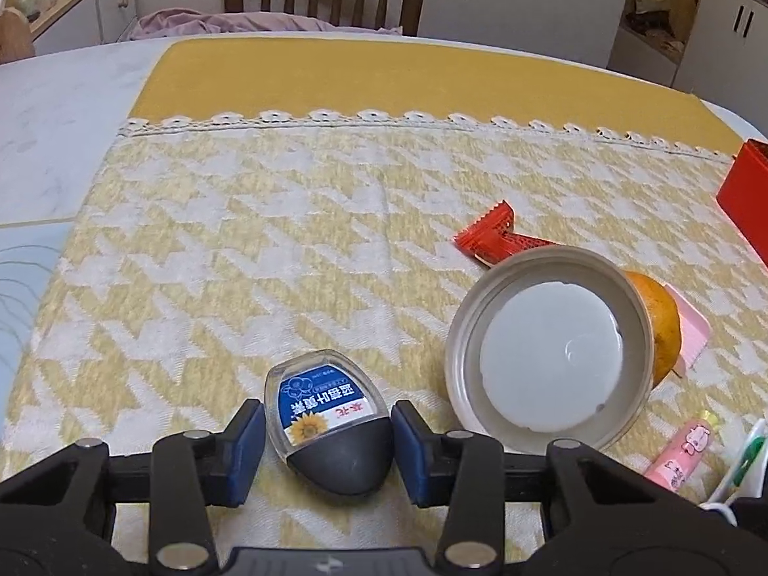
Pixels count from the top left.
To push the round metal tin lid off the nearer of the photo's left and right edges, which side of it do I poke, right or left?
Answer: left
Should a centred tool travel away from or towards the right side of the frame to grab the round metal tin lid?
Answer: towards
